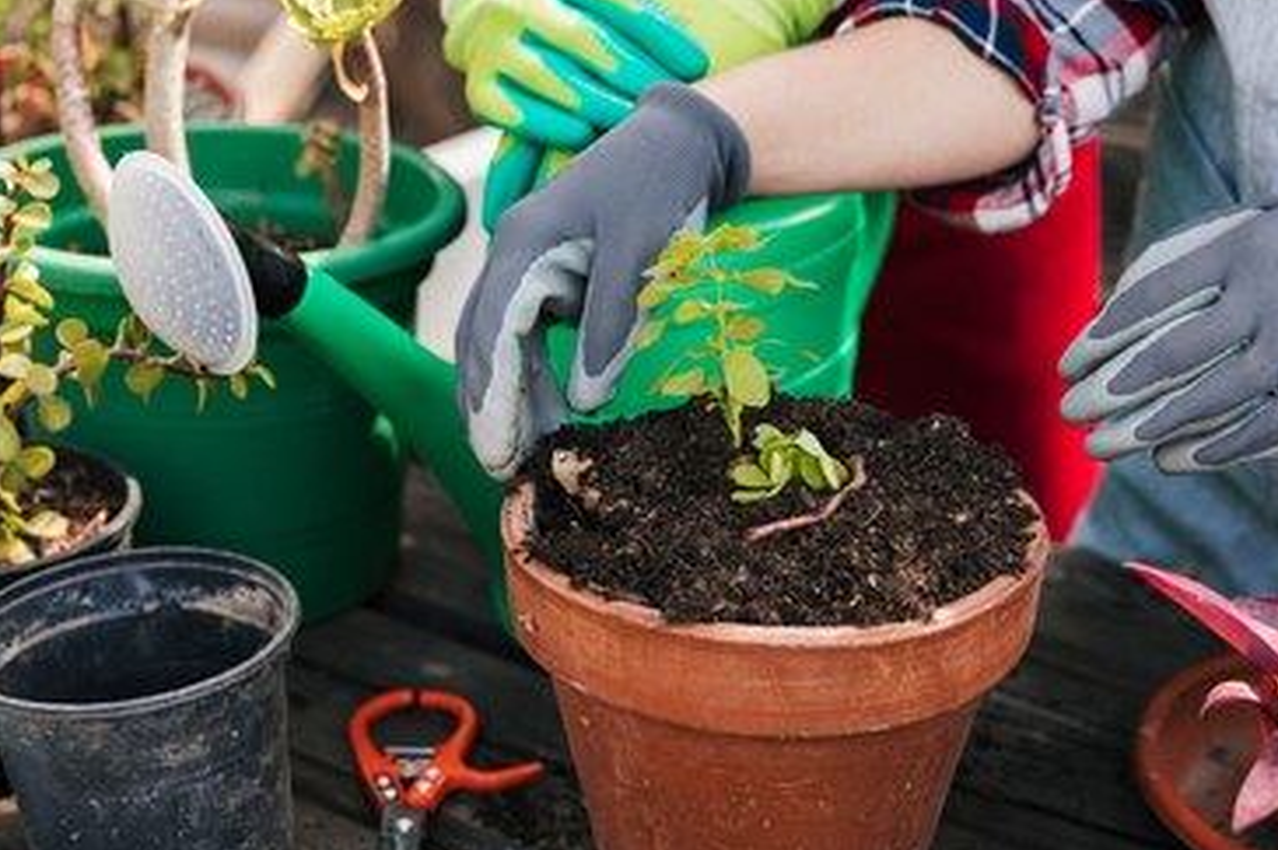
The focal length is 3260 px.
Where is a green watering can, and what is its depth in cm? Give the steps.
Location: (418, 383)
Endpoints: (131, 306), (852, 334)
Apparent size = √((852 - 131)² + (334 - 306)²) = 722 px
Real size ≈ 30.9 cm
Distance from the camera = focal length × real size / apparent size = 3260 × 30.9 / 722 = 139.5 cm
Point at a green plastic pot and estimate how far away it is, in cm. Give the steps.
Location: (278, 435)
Endpoints: (124, 127), (369, 596)
Apparent size = √((369 - 124)² + (596 - 127)²) = 529 px
Real size ≈ 24.3 cm
Distance from the camera = focal length × real size / apparent size = 3260 × 24.3 / 529 = 149.8 cm
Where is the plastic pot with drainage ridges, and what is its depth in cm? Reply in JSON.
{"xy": [141, 729], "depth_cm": 125.2}
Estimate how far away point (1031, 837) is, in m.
1.351
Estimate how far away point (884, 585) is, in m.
1.199
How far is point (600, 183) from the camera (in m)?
1.319
